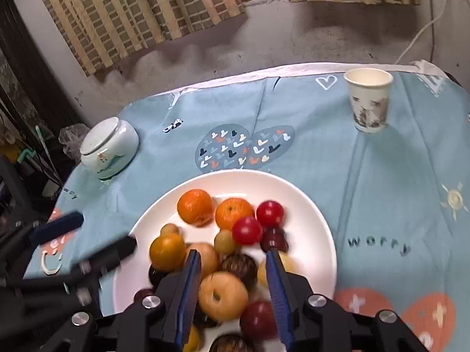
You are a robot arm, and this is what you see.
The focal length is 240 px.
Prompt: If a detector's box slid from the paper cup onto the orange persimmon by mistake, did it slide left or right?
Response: left

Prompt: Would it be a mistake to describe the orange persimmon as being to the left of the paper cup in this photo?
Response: no

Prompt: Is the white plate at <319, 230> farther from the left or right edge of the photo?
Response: left

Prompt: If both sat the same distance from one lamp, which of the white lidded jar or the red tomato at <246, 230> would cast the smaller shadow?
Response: the red tomato

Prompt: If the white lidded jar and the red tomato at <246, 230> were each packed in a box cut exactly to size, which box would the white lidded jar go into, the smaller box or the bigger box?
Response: the bigger box

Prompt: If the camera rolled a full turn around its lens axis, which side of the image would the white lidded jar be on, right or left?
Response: left

